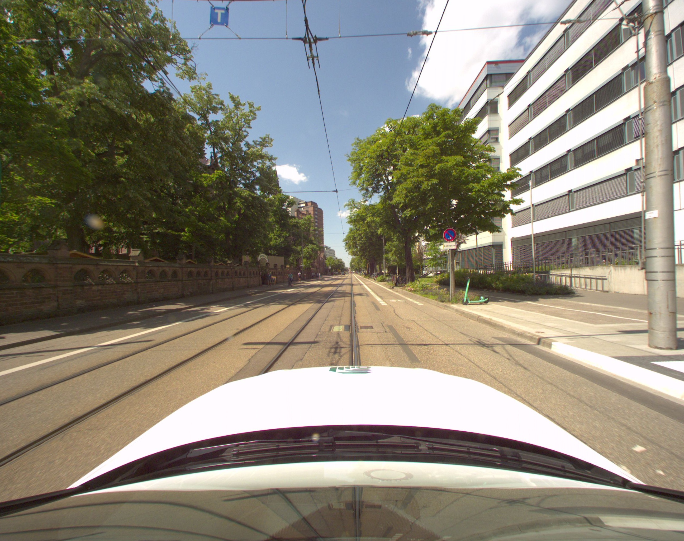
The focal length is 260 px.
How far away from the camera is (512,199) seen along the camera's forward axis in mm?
10838

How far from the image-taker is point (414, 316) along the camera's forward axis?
880 centimetres

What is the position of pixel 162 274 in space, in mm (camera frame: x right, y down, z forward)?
(-11213, 332, 15561)

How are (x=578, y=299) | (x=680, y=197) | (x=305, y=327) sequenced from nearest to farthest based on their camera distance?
(x=305, y=327) < (x=578, y=299) < (x=680, y=197)

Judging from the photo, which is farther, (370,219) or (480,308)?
(370,219)

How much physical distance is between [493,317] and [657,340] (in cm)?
363

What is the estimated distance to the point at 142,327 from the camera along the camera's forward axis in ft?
27.0

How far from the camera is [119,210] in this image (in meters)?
16.8

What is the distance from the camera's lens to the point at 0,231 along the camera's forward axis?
10.3 metres

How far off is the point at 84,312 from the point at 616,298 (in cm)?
2213

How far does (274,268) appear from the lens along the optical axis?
37561mm

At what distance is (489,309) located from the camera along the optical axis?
9.43 m

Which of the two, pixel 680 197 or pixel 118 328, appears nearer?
pixel 118 328

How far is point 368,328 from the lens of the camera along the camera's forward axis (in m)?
6.82

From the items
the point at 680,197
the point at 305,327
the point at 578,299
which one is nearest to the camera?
the point at 305,327

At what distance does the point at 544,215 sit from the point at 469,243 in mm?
10417

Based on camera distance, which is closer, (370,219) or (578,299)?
(578,299)

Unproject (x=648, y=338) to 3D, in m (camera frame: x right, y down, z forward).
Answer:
(5.34, 1.21, 4.53)

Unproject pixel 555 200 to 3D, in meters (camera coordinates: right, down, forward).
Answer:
(17.22, -5.54, 21.14)

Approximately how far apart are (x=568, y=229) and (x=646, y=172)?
19244 mm

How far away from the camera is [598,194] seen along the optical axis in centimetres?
1745

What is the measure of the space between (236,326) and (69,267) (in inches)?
313

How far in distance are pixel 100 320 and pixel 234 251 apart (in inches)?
827
